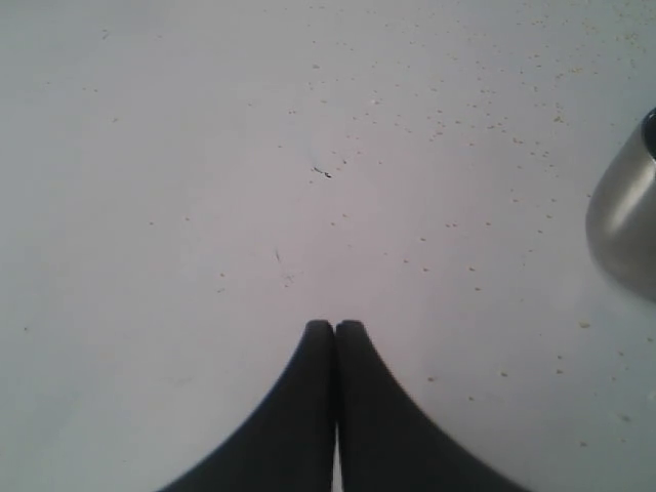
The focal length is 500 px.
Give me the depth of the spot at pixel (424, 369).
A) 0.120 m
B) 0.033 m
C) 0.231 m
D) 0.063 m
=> C)
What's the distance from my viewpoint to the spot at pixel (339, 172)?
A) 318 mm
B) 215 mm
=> A)
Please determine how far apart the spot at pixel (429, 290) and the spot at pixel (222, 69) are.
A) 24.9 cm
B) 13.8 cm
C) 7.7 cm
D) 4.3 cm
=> A)
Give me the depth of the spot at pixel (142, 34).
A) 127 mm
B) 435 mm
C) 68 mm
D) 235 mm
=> B)
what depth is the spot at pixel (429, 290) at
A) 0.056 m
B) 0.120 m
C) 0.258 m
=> C)
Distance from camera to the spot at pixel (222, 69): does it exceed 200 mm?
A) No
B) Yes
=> B)
